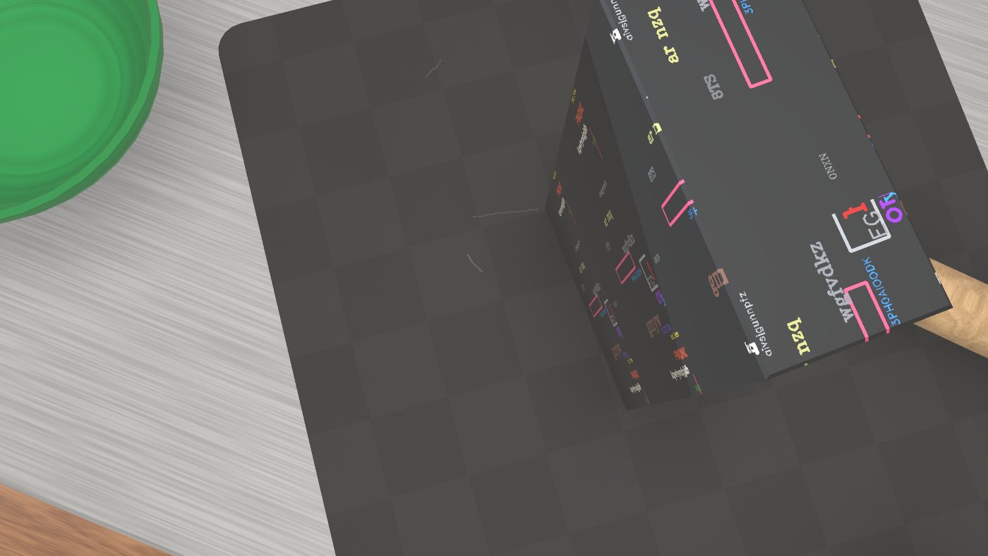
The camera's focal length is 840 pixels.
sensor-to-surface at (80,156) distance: 337 millimeters
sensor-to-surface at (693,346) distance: 199 millimeters
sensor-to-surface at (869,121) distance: 346 millimeters
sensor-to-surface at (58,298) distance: 332 millimeters
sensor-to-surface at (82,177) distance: 296 millimeters
